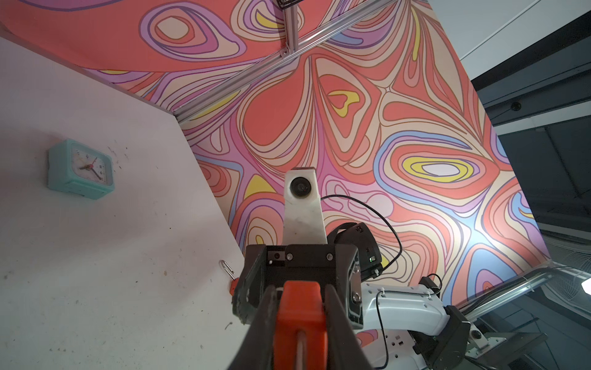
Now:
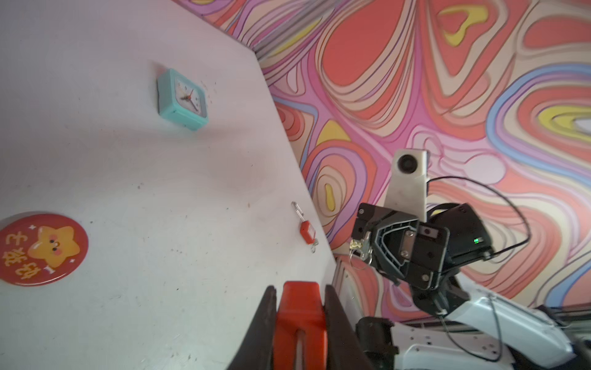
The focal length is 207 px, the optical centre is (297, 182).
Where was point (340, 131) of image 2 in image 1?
[266, 184]
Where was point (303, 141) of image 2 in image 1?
[230, 196]
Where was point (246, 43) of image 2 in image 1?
[166, 108]
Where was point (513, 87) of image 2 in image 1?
[384, 145]
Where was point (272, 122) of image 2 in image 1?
[196, 180]
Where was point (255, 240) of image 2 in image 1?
[174, 312]
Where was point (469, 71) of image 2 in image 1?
[355, 134]
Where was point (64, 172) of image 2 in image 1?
out of view
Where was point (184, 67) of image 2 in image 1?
[87, 134]
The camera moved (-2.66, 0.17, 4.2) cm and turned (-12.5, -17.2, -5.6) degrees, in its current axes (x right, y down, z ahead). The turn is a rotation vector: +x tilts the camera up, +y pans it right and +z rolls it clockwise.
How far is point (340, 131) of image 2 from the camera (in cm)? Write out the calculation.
Match in image 1: (266, 184)
Lens distortion: small
Corrected for the turn = (266, 184) rotated by (12.5, 17.2, 5.6) degrees = (331, 138)
Disparity in x = 331 - 340 = -9 px, too small to triangulate
Estimated depth ≈ 67.7 cm
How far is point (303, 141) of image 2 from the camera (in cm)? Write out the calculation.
Match in image 1: (230, 196)
Lens distortion: small
Corrected for the turn = (230, 196) rotated by (12.5, 17.2, 5.6) degrees = (295, 147)
Disparity in x = 295 - 303 = -8 px, too small to triangulate
Estimated depth ≈ 72.8 cm
